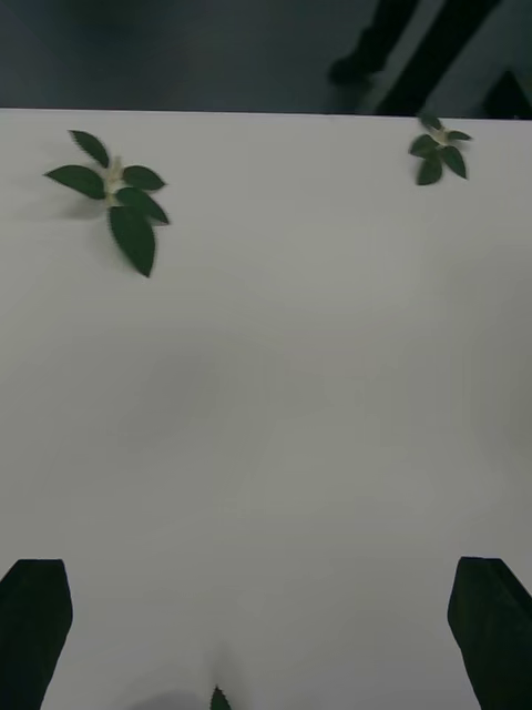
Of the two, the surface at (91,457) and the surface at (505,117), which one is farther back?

The surface at (505,117) is further away.

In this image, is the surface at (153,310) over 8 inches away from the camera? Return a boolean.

true

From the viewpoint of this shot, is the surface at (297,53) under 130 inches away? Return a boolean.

true

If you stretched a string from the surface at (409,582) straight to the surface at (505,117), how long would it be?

It's about 98.0 inches.

